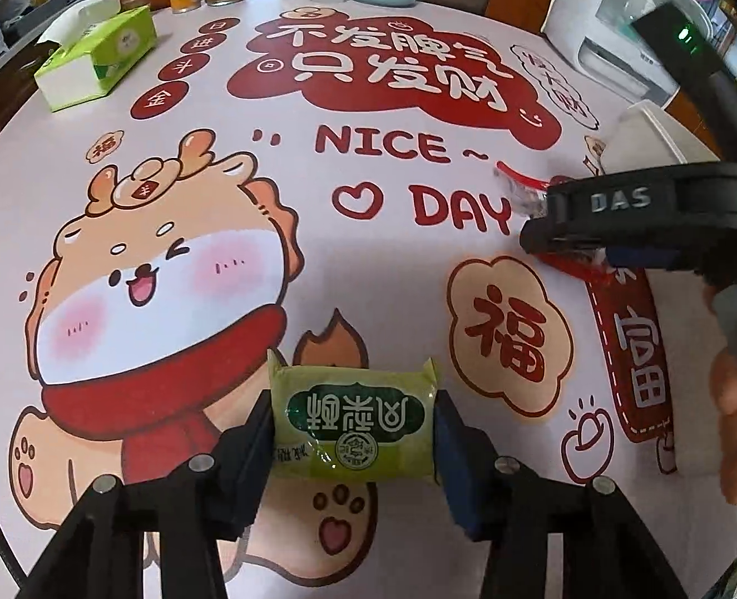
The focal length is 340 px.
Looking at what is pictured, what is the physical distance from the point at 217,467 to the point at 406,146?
0.717 ft

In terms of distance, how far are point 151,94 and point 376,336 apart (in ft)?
0.977

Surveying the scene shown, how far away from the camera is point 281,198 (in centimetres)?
18.5

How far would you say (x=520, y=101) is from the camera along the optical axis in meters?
0.287

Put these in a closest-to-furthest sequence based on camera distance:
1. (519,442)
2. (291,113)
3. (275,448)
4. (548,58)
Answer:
(275,448) → (519,442) → (291,113) → (548,58)

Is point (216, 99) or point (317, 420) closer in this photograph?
point (317, 420)

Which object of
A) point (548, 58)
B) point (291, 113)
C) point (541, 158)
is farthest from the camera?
point (548, 58)

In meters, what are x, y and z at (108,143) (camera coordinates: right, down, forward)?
(-0.206, -0.130, 0.195)

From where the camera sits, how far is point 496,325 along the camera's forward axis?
170 mm

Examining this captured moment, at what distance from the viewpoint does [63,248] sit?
0.152m

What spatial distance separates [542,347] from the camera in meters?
0.168

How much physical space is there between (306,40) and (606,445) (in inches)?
17.33

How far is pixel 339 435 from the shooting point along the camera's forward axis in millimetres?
104

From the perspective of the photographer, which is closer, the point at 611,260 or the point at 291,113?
the point at 611,260

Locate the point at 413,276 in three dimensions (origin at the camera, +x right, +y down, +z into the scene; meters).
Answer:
(0.023, -0.012, 0.175)

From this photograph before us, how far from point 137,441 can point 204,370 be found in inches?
1.93

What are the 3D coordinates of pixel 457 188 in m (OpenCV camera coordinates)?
(0.058, -0.071, 0.208)

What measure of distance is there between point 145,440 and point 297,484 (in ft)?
0.237

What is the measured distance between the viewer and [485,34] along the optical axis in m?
0.387

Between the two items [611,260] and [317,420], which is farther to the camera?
[611,260]

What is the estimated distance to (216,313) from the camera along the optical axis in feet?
0.496

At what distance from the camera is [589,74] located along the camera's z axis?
15.39 inches

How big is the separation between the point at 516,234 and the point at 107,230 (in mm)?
255
